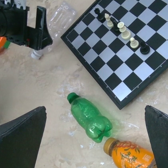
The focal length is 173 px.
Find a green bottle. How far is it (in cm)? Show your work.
Position in the image: (89, 118)
Edge pixels: (79, 124), (96, 107)
Size in pixels = √((96 - 79)² + (124 - 107)²) = 24 px
Real size ≈ 5.8 cm
Depth = focal length · real size / size in pixels = 173 · 5.8 / 24 = 41.8 cm
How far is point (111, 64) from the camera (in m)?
0.46
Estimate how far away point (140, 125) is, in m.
0.40
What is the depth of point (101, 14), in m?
0.50
